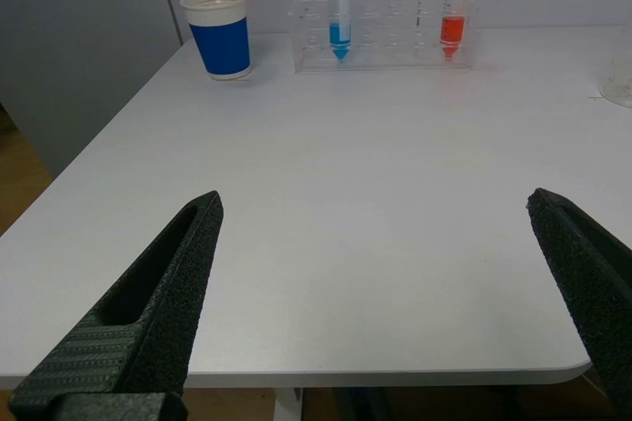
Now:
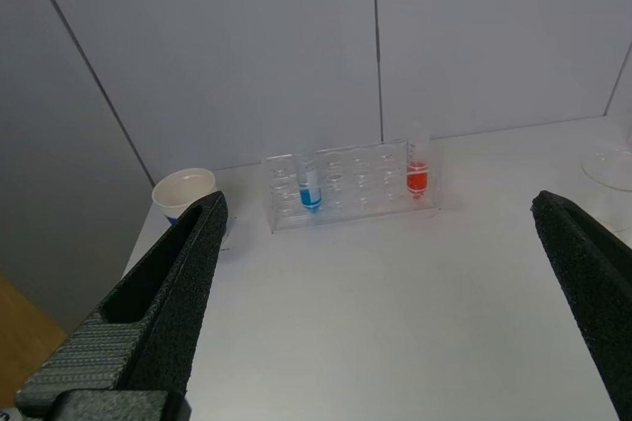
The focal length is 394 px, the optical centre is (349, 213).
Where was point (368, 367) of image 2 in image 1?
[380, 155]
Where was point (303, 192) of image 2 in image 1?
[333, 26]
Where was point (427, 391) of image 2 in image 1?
[440, 175]
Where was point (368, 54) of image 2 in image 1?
out of view
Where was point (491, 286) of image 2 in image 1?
[519, 116]
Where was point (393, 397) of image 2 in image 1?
[403, 176]
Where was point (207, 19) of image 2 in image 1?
out of view
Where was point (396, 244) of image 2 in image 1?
[422, 84]
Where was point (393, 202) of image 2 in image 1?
[423, 58]
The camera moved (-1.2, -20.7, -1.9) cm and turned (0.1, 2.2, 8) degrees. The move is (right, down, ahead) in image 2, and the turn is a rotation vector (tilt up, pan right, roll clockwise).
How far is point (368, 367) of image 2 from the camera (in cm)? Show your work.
Same point in image 1: (380, 155)
Lens distortion: small
Corrected for the turn = (380, 155) rotated by (-0.1, -2.2, -8) degrees = (357, 153)
Disparity in y = 153 - 367 = -214 px
Pixels from centre = 153 - 213 = -60 px
Depth = (focal length · move down - pixels from centre · move ahead) / disparity = (394 · (-20.7) - (-60) · (-1.9)) / (-214) = (-8155.8 - 114) / (-214) = -8269.8 / (-214) = 38.6 cm
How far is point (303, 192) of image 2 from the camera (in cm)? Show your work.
Same point in image 1: (333, 26)
Lens distortion: small
Corrected for the turn = (333, 26) rotated by (-0.1, -2.2, -8) degrees = (292, 31)
Disparity in y = 31 - 192 = -161 px
Pixels from centre = 31 - 213 = -182 px
Depth = (focal length · move down - pixels from centre · move ahead) / disparity = (394 · (-20.7) - (-182) · (-1.9)) / (-161) = (-8155.8 - 345.8) / (-161) = -8501.6 / (-161) = 52.8 cm
